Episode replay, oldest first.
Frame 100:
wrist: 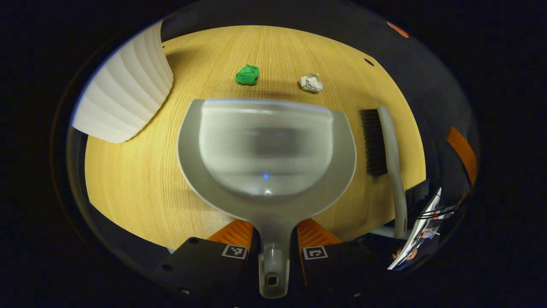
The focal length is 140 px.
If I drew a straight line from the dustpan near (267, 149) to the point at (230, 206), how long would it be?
About 3in
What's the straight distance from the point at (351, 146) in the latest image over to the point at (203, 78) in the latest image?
About 10in
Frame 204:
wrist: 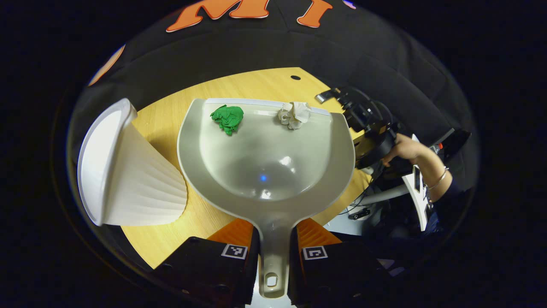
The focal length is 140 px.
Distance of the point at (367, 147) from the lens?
About 8in
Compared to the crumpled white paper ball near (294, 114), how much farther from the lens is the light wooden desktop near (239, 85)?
About 14in
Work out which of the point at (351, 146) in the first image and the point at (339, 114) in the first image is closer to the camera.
The point at (351, 146) in the first image
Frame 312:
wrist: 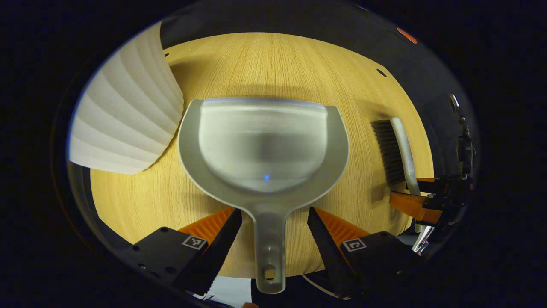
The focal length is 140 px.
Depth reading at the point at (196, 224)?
About 3in
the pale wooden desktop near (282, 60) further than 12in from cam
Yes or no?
No
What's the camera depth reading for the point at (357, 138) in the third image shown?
About 7in
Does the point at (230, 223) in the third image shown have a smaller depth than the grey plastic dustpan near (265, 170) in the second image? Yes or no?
Yes
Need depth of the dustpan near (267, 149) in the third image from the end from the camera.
About 6in
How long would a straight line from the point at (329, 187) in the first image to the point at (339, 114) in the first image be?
About 4in
